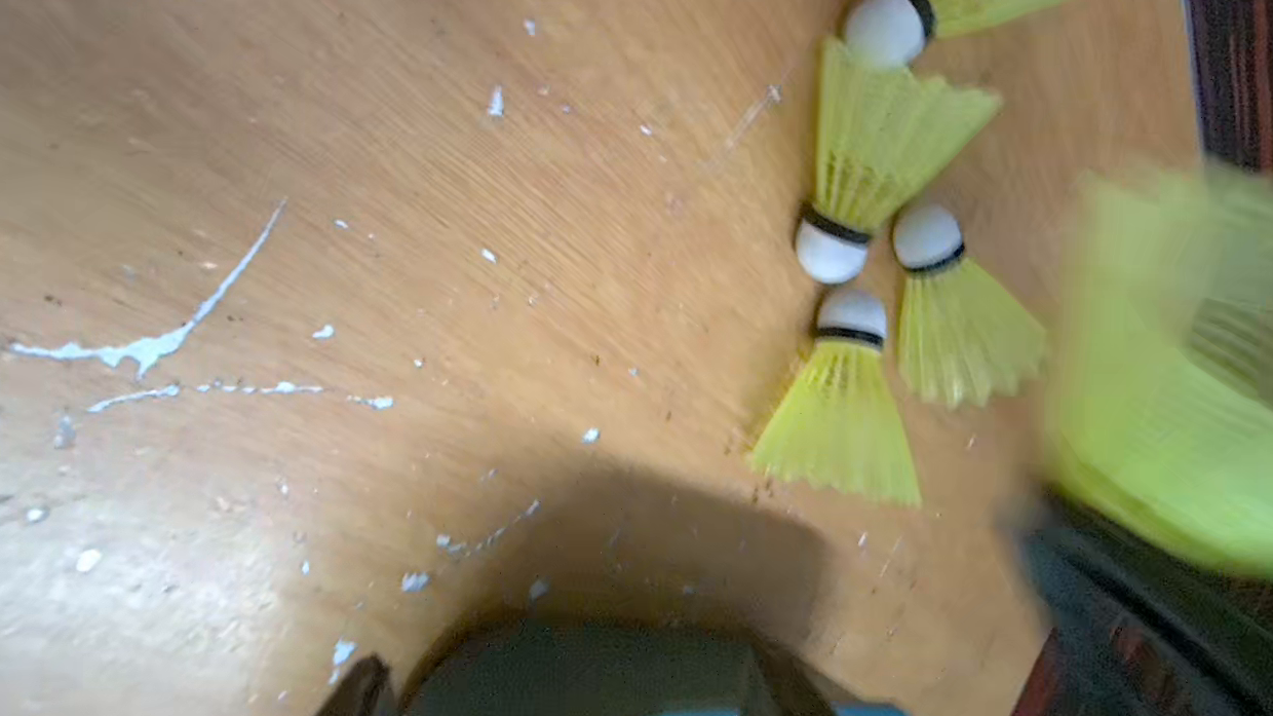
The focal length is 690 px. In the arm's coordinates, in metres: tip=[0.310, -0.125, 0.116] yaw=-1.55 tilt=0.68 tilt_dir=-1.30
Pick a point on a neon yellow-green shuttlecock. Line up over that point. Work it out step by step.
Neon yellow-green shuttlecock: pixel (969, 334)
Spot straight below the gripper: (292, 396)
Offset right in the image ~ 0.275 m
Offset up in the image ~ -0.035 m (measured in the arm's xy plane; from this camera angle, the point appears above the landing spot)
Image right, in the arm's axes = (cos(yaw), sin(yaw)) = (cos(-1.55), sin(-1.55)) = (0.021, -1.000)
Image up, in the arm's axes = (-sin(yaw), cos(yaw)) = (1.000, 0.021)
Move = offset right * image right + offset up * image up = 0.275 * (0.021, -1.000) + (-0.035) * (1.000, 0.021) = (-0.029, -0.276) m
Target = tip + move = (0.310, -0.125) + (-0.029, -0.276) = (0.281, -0.401) m
Length of the move = sqrt((-0.029)**2 + (-0.276)**2) = 0.278 m
Lined up before the move (within 0.02 m)? 0.278 >= 0.02, so no
